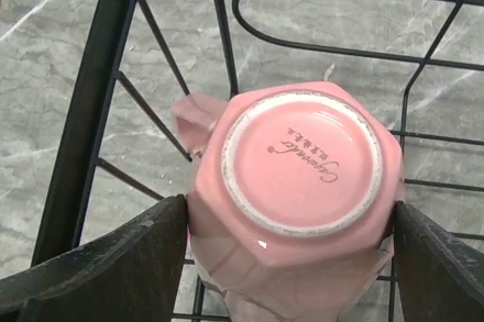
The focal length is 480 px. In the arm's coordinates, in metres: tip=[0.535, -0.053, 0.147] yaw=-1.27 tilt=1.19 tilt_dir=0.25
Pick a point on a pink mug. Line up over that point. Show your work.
Pink mug: at (297, 185)
Spot straight below the gripper: (291, 211)
Offset right in the image ≈ 0.000 m
Offset up in the image ≈ 0.002 m
Image right, in the arm's axes = (cos(yaw), sin(yaw)) = (cos(-1.27), sin(-1.27)) = (0.296, -0.955)
Image up, in the arm's axes = (-sin(yaw), cos(yaw)) = (0.955, 0.296)
Move = offset right × image right + offset up × image up = 0.000 × (0.296, -0.955) + 0.002 × (0.955, 0.296) = (0.002, 0.001) m
Target = tip + move = (0.535, -0.053) + (0.002, 0.001) = (0.537, -0.052) m
Distance to move = √(0.002² + 0.001²) = 0.002 m
Already lined up (within 0.02 m)? 0.002 < 0.02, so yes
